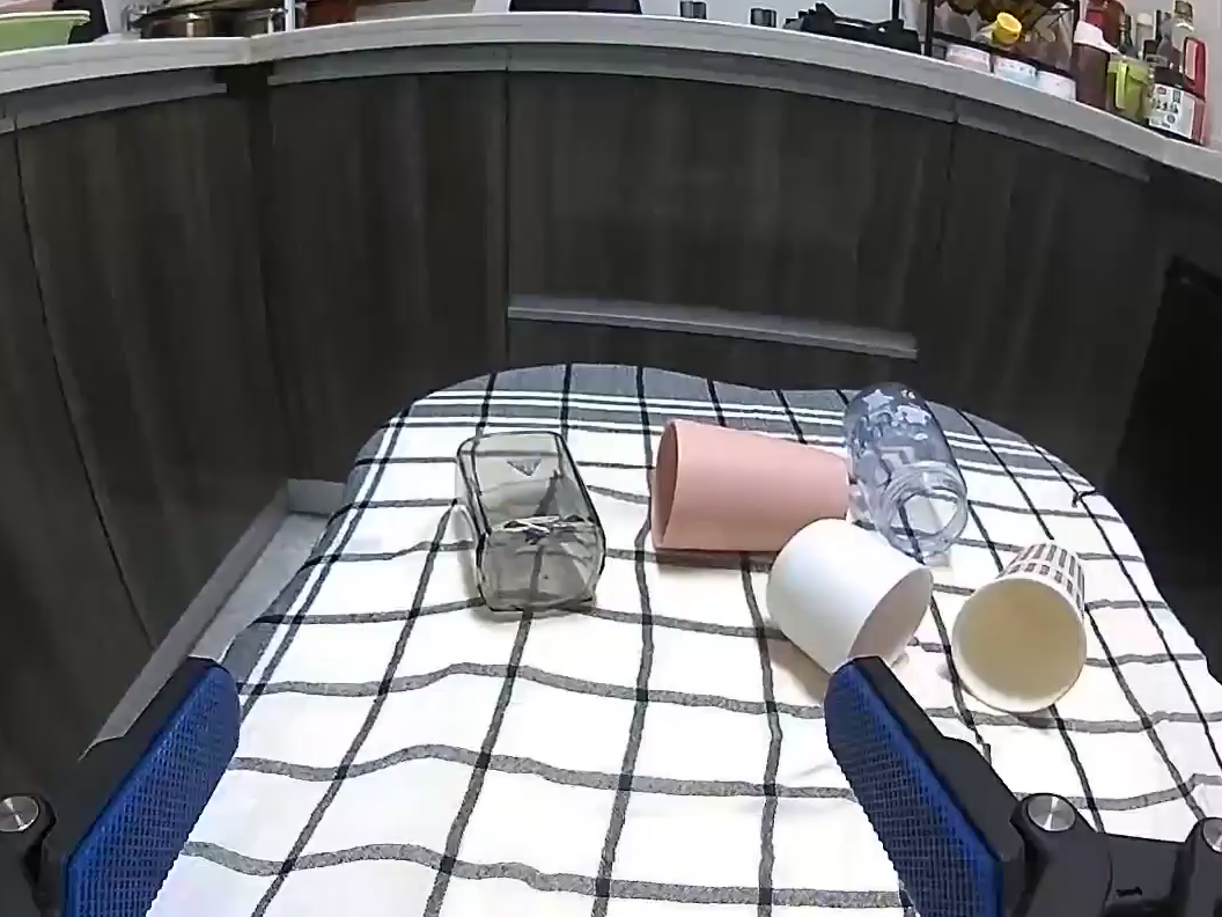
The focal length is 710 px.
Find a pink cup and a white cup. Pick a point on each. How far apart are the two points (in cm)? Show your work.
Pink cup: pixel (729, 493), depth: about 36.7 cm
White cup: pixel (1018, 635), depth: about 27.7 cm
Difference across the image: about 14.7 cm
Depth difference = 36.7 - 27.7 = 9.0 cm
Straight-line distance = sqrt(difference across the image^2 + depth difference^2) = sqrt(14.7^2 + 9.0^2) = 17.2 cm
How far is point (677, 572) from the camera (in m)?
0.39
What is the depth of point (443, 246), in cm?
93.3
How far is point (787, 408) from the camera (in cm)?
57.0
